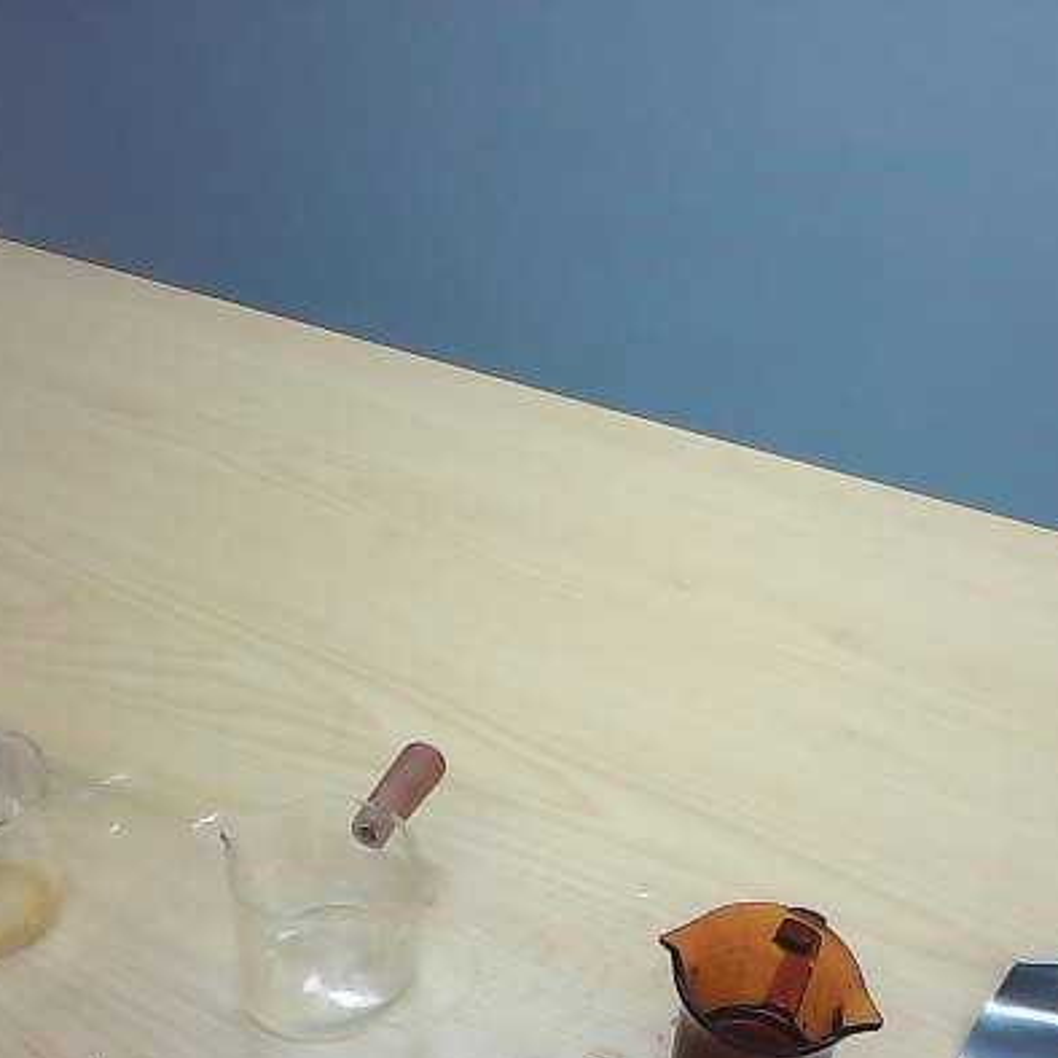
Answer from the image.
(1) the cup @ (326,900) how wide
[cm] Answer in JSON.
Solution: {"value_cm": 6.8}
